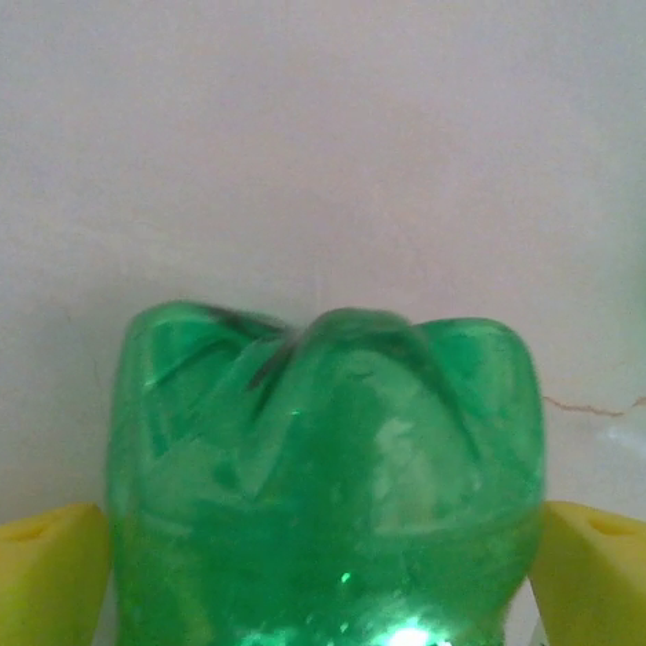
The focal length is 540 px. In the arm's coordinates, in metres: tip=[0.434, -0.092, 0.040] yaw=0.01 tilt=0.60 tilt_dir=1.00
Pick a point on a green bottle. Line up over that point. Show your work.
Green bottle: pixel (328, 440)
Where the gripper would land: (317, 531)
Offset right in the picture: about -0.008 m (as if seen from straight overhead; perspective puts the point's pixel right of the landing spot)
Offset up in the picture: about 0.019 m
Picture right, in the arm's axes = (cos(yaw), sin(yaw)) = (cos(0.01), sin(0.01)) = (1.000, 0.010)
Picture up, in the arm's axes = (-sin(yaw), cos(yaw)) = (-0.010, 1.000)
Move = offset right * picture right + offset up * picture up = -0.008 * (1.000, 0.010) + 0.019 * (-0.010, 1.000) = (-0.008, 0.019) m
Target = tip + move = (0.434, -0.092) + (-0.008, 0.019) = (0.426, -0.073) m
Distance to move = sqrt((-0.008)^2 + 0.019^2) = 0.021 m
Lined up to begin with (within 0.02 m)? 0.021 >= 0.02, so no
